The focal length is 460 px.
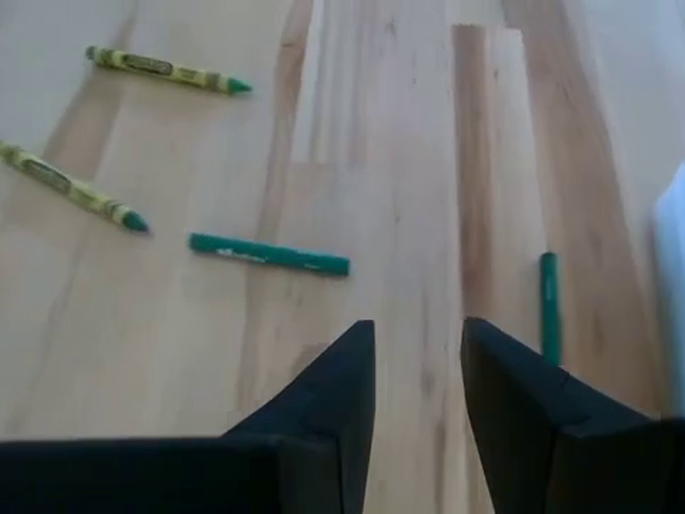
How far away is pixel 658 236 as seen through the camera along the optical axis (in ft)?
0.73

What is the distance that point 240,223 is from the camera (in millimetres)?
226

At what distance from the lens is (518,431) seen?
0.07 metres

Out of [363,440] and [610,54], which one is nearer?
[363,440]

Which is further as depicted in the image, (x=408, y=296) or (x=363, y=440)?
(x=408, y=296)

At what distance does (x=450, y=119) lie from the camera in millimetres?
252

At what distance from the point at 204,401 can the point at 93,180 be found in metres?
0.12

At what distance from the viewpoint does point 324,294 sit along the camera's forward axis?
0.21 meters

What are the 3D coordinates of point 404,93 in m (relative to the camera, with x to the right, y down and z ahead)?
(0.035, -0.091, 0.258)

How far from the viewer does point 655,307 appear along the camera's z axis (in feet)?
0.68

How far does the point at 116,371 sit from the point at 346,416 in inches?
6.51

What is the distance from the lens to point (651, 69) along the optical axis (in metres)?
0.27

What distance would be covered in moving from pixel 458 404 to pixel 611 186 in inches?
5.60

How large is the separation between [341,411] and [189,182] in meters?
0.20

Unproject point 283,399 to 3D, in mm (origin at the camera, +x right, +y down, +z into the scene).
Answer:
(-9, 21, 69)

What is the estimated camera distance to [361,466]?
7.9 cm

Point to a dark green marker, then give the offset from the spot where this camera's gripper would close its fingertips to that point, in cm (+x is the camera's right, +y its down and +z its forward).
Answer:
[550, 309], offset (7.7, 0.5, 9.7)

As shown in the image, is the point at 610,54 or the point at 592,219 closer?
the point at 592,219
